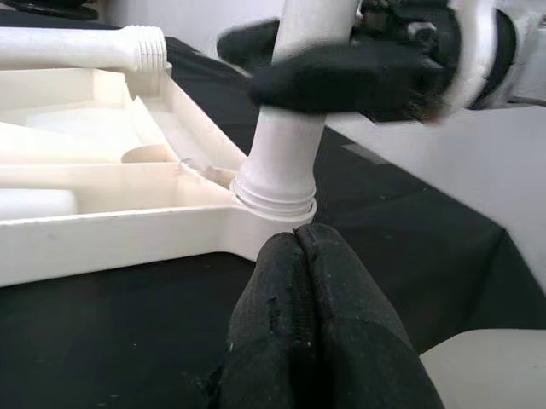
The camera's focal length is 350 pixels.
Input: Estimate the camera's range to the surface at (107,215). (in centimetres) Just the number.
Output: 17.5
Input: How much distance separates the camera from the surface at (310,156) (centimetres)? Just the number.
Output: 21.0
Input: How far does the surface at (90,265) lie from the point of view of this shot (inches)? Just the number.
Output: 7.4
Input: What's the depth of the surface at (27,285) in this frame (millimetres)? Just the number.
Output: 176
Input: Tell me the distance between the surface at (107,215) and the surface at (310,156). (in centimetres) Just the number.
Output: 11.7
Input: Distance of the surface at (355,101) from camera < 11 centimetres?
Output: No
